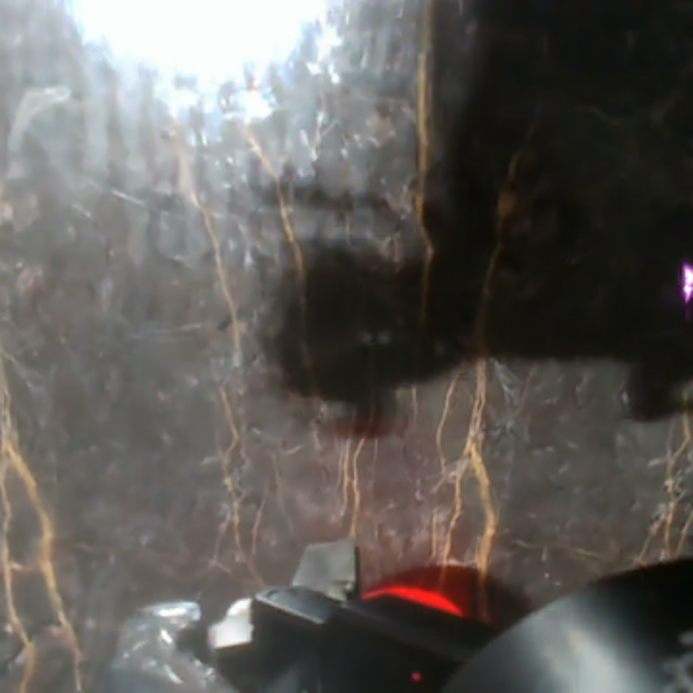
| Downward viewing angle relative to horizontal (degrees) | 66 |
